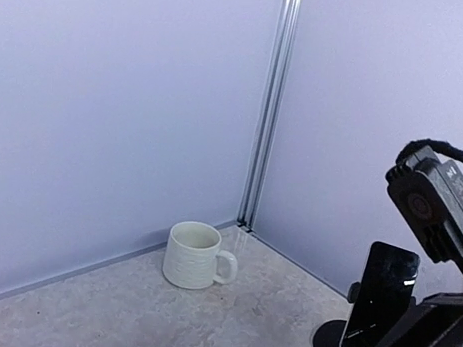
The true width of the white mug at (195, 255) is 0.120 meters.
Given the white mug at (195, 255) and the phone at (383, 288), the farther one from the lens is the white mug.
